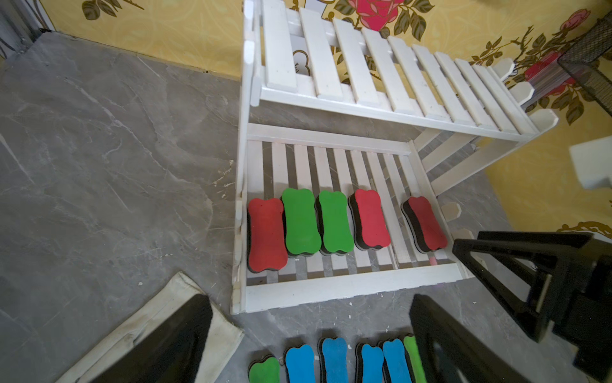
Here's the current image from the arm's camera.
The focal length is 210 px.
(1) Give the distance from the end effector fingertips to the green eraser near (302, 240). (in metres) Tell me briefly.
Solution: 0.128 m in a straight line.
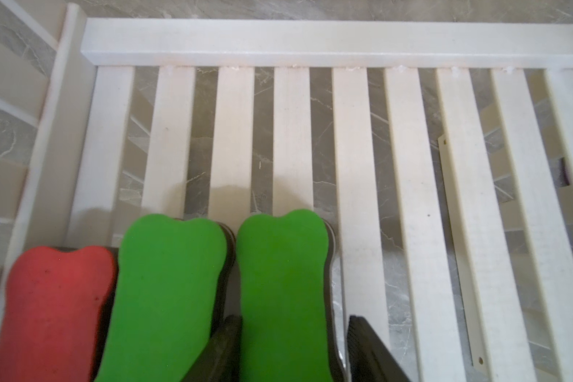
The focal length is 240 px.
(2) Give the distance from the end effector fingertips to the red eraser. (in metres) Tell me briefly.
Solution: 0.085 m in a straight line.
